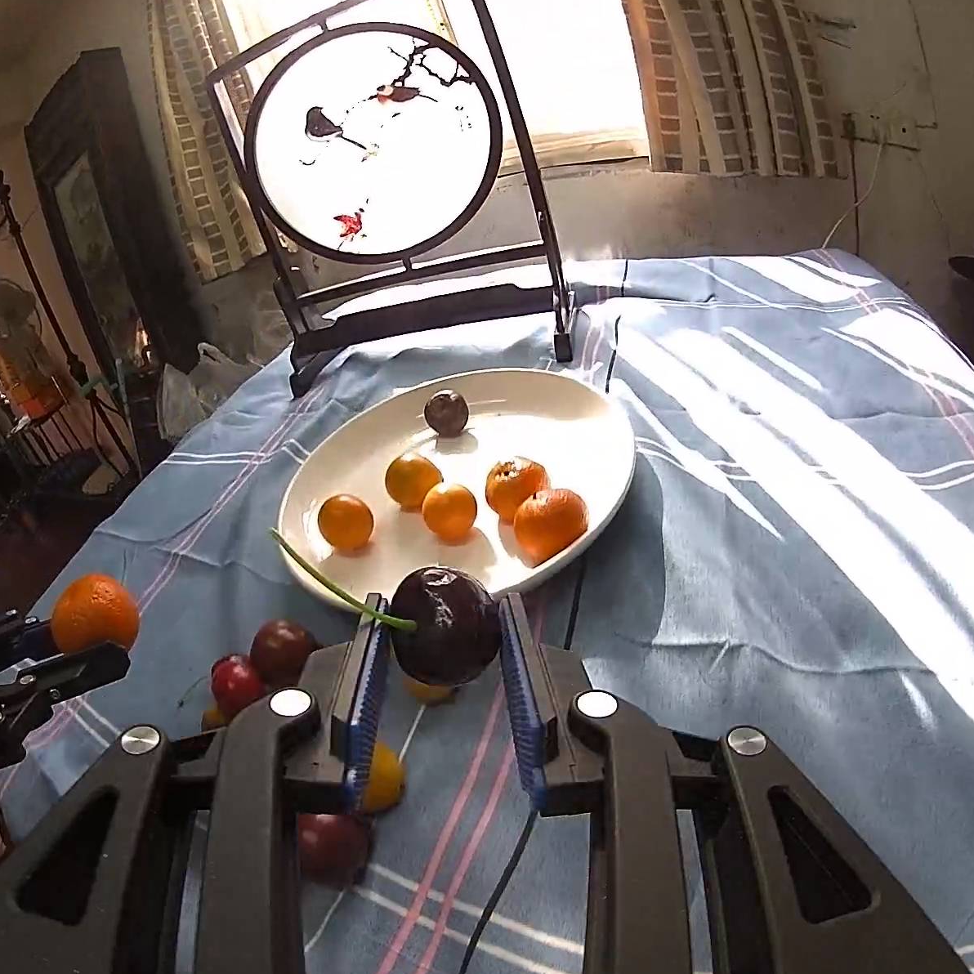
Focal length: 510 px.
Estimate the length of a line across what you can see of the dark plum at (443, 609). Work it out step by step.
True span ~ 3.0 cm
Endpoints: (439, 567), (451, 686)
Span in the image = sqrt((451 - 439)**2 + (686 - 567)**2) = 120 px
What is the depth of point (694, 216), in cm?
94.0
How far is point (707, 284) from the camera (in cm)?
55.8
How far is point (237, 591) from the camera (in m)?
0.342
